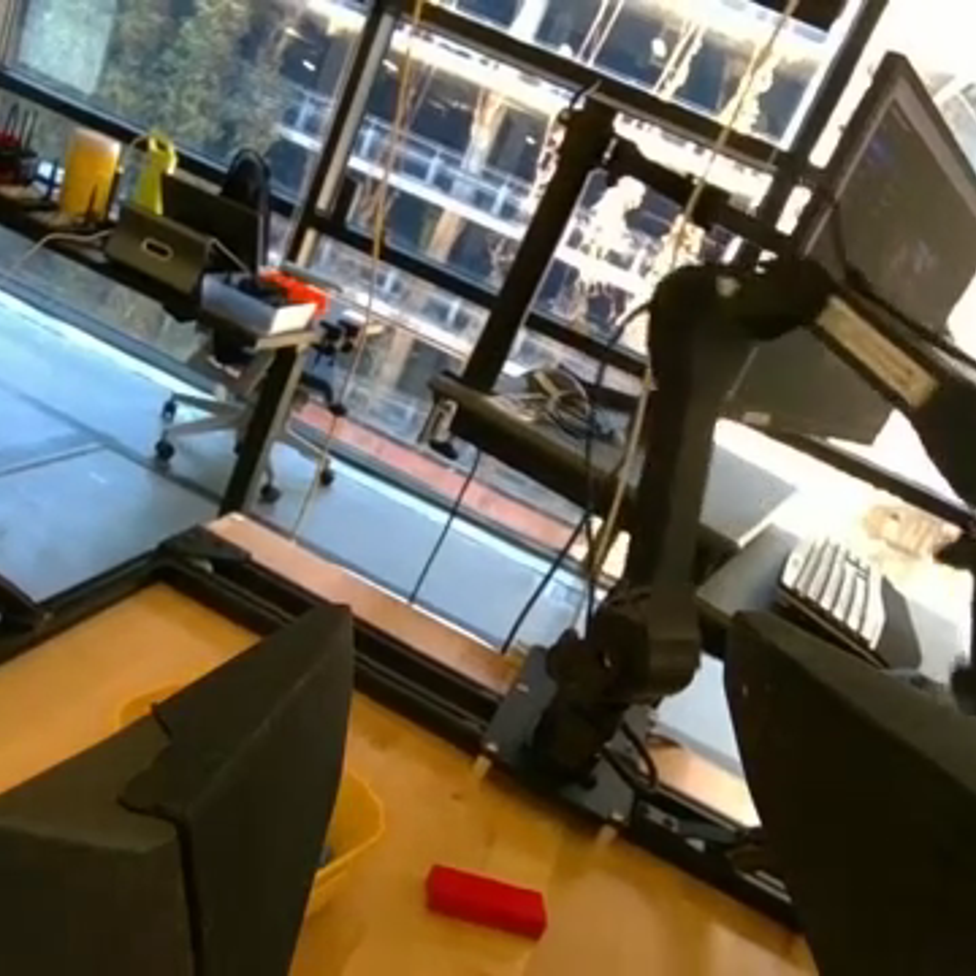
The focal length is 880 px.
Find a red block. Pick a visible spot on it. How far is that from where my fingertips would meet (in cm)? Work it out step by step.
Where the fingertips would meet: pixel (545, 649), depth ≈ 11.0 cm
Red block: pixel (475, 898), depth ≈ 53.2 cm
Ahead = object depth − fingertip depth = 53.2 − 11.0 = 42.2 cm
Right of the fingertips ≈ -0.3 cm
Down from the fingertips ≈ 22.6 cm
Total distance = √(ahead² + right² + down²) = √(42.2² + (-0.3)² + 22.6²) = 47.9 cm
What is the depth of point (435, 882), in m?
0.533
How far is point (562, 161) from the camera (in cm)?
104.4
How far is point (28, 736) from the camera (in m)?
0.523
